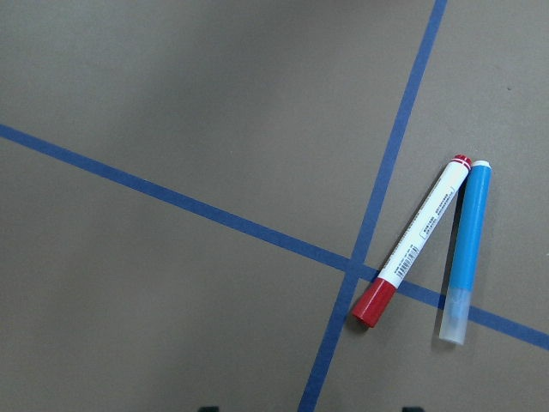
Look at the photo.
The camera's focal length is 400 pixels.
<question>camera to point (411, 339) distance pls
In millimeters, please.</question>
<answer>265 millimeters</answer>
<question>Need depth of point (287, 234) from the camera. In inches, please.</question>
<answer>11.4 inches</answer>
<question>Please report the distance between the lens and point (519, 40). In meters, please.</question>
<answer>0.337 meters</answer>
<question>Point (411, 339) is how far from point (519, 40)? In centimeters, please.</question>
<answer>26.9 centimeters</answer>
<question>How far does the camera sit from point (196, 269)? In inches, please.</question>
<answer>11.2 inches</answer>
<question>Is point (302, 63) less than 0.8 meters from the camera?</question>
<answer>yep</answer>
